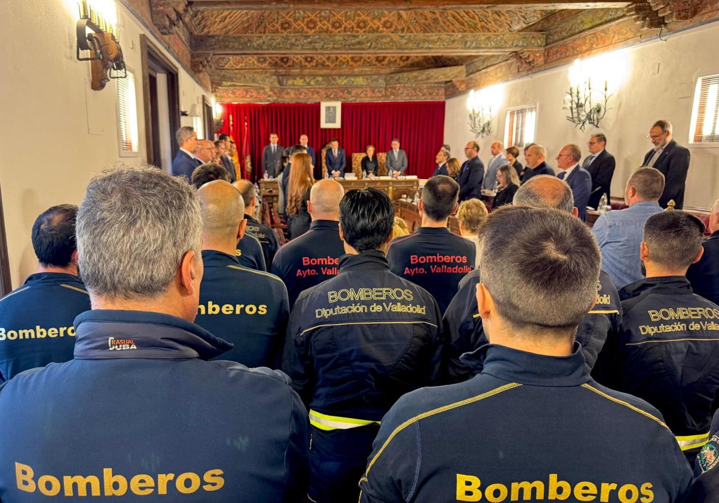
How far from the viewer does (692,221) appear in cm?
173

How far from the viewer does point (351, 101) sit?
13059mm

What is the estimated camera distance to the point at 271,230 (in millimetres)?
3203

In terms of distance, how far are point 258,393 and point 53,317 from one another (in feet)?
3.11

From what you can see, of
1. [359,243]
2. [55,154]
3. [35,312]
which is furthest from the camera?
[55,154]

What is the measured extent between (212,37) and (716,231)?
752 cm

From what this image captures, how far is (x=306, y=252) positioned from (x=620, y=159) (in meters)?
5.25

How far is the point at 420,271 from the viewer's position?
2.44 m

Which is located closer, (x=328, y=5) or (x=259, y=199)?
(x=328, y=5)

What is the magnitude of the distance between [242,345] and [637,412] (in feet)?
3.85

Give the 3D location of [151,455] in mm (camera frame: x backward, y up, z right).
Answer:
(-679, -285, -290)

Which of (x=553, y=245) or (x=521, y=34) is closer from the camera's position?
(x=553, y=245)

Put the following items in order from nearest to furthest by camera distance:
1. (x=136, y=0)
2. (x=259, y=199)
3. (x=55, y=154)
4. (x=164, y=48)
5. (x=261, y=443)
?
(x=261, y=443) → (x=55, y=154) → (x=136, y=0) → (x=164, y=48) → (x=259, y=199)

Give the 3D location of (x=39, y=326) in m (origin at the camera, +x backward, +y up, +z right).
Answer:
(-1.36, -0.21, -0.89)

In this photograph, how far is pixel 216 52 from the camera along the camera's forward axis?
7905 millimetres

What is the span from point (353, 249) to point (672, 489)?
119 cm

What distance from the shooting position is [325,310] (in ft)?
4.99

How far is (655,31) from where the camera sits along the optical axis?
5.53 m

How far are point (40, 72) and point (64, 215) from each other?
1428 millimetres

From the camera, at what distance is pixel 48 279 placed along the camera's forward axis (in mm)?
1431

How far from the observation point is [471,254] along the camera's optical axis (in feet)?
8.08

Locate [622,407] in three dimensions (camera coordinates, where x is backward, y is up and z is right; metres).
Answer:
(-0.75, -0.24, 0.41)

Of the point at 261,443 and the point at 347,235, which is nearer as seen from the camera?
the point at 261,443
